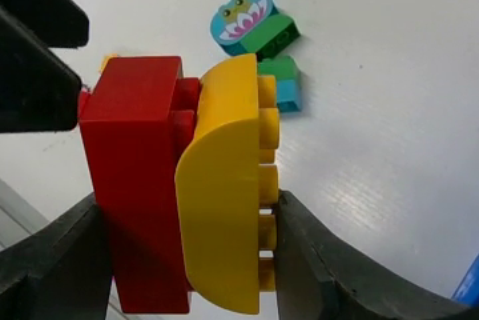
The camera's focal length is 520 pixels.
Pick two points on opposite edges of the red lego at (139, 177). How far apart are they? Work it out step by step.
True size ≈ 6.9 cm
Edge pixels: (139, 58), (139, 312)
Size in pixels = 312 - 58 = 254 px
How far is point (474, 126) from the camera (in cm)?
40.9
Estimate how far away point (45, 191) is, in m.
0.535
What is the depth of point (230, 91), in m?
0.120
